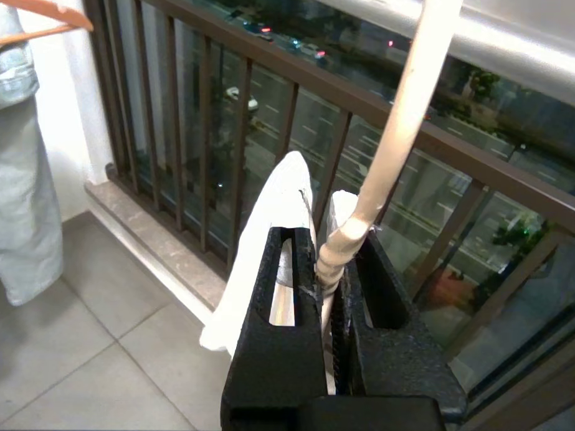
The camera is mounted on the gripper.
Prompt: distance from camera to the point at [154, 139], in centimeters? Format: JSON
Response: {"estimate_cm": 130.2}

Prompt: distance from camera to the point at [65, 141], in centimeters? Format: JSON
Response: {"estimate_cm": 144.2}

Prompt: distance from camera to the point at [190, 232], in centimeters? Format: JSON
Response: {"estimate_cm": 142.7}

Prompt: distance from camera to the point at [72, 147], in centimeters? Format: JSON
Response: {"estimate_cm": 147.4}

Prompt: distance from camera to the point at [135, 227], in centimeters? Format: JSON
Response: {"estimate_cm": 150.0}

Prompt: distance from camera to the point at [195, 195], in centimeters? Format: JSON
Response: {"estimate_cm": 128.7}

